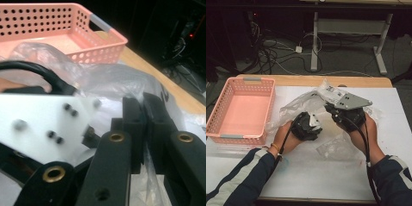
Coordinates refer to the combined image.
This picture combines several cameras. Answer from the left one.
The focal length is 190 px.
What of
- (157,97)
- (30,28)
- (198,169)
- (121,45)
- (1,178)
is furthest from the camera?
(30,28)

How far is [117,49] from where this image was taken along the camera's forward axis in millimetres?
393

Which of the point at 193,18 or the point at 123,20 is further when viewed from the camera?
the point at 193,18

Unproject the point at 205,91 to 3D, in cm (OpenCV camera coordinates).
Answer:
(96.4, -10.9, 164.6)

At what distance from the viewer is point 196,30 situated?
1.760 m

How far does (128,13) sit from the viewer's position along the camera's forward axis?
4.238ft

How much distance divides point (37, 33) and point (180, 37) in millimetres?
1569

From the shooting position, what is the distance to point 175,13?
1.397 m

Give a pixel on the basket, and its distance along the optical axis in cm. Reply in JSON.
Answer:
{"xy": [101, 40], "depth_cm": 45.7}

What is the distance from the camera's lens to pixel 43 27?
0.484 metres

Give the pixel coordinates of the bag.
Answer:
(115,83)

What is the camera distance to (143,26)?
1408 millimetres

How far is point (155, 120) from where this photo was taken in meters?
0.079

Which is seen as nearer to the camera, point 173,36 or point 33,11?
point 33,11

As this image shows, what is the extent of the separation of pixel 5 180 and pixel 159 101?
231mm

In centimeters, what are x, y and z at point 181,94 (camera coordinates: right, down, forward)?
(20.5, -2.1, 46.5)

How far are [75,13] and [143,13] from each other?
998 mm

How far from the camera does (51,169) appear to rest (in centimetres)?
6.2

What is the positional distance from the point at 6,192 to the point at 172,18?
156.5 cm
